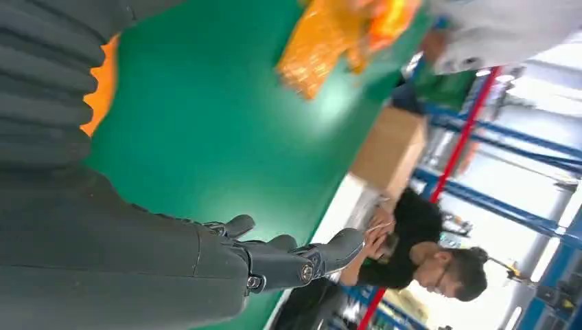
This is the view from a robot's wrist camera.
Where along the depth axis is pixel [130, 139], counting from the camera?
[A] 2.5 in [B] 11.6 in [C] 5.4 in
B
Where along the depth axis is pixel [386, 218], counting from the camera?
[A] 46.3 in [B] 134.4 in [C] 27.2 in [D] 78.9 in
A
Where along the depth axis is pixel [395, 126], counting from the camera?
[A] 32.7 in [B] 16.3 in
A
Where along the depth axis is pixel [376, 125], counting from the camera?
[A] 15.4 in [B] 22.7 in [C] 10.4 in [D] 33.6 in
D
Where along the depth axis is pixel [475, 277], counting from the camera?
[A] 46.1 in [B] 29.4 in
A
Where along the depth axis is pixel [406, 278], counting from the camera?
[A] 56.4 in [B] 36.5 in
A
